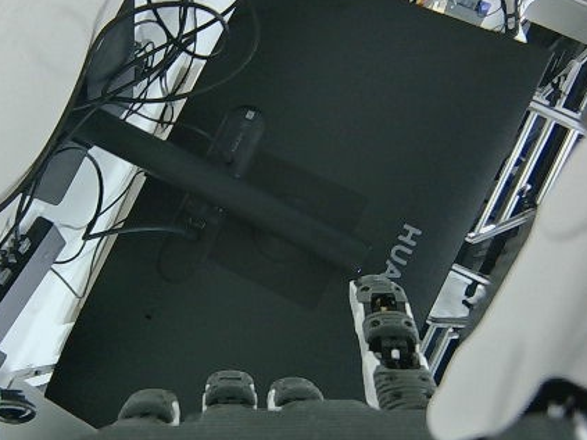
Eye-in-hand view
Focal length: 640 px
Find the depth of the spot at (x=183, y=106). 0.675 meters
Find the depth of the spot at (x=258, y=35). 0.659 meters
Find the depth of the spot at (x=0, y=0). 0.354 meters
Find the depth of the spot at (x=285, y=43). 0.680 meters
Find the depth of the spot at (x=194, y=132). 0.666 meters
Find the depth of the spot at (x=149, y=113). 0.714 meters
Estimate depth: the spot at (x=483, y=183). 0.626 meters
